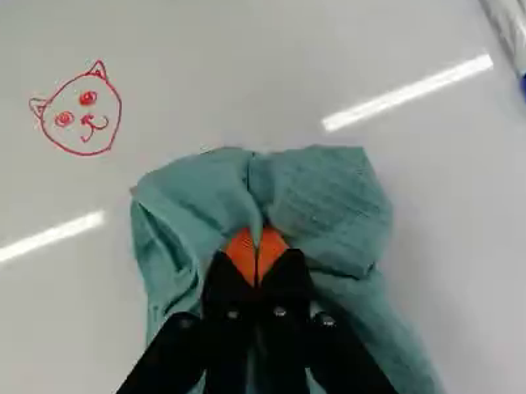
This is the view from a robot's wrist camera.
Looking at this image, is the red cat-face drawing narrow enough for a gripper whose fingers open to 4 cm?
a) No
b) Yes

a

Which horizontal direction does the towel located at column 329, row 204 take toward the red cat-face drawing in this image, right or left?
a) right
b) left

b

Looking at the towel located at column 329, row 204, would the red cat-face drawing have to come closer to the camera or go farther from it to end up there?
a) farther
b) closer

b

